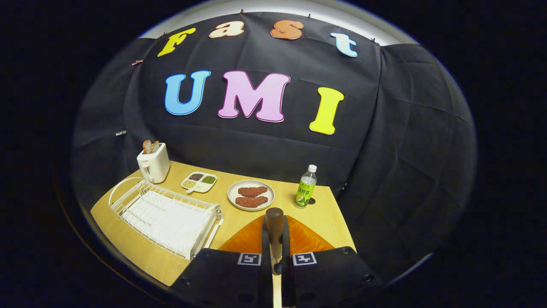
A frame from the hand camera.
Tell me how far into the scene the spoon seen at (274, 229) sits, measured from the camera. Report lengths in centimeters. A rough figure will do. roughly 10 centimeters
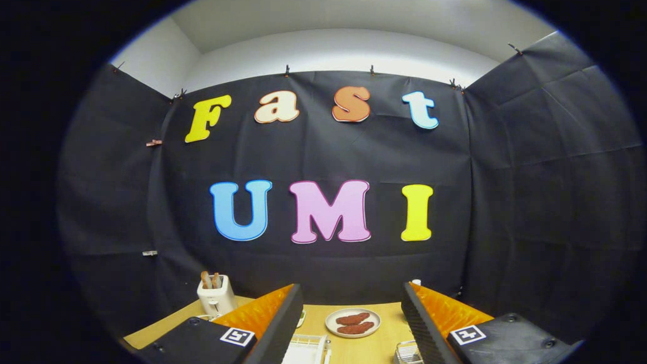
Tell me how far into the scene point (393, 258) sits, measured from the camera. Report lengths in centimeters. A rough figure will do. roughly 82 centimeters
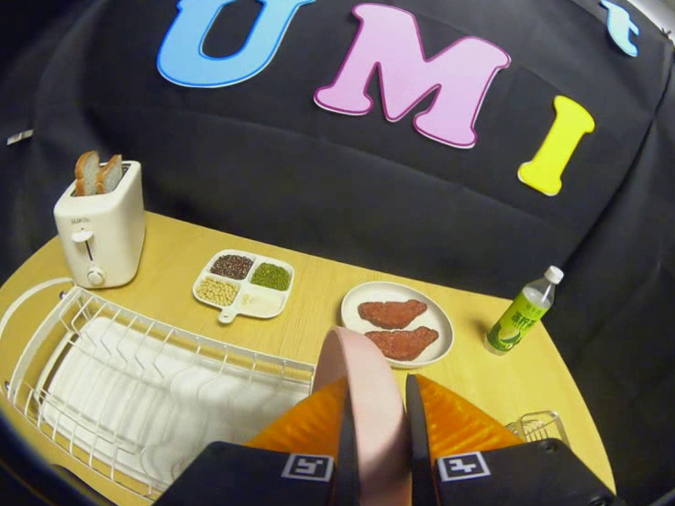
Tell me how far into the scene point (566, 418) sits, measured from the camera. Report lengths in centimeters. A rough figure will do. roughly 32 centimeters
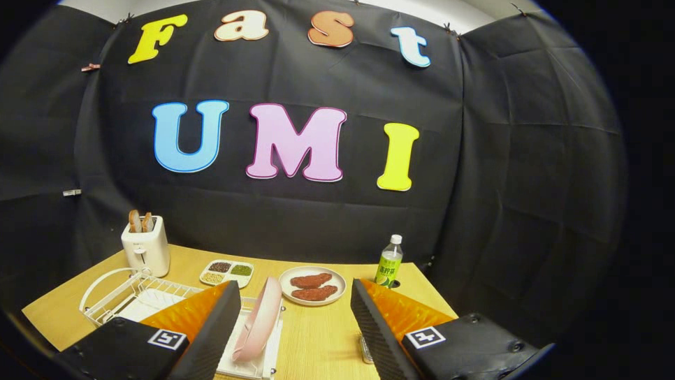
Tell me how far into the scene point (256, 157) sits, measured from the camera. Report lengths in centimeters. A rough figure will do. roughly 75 centimeters
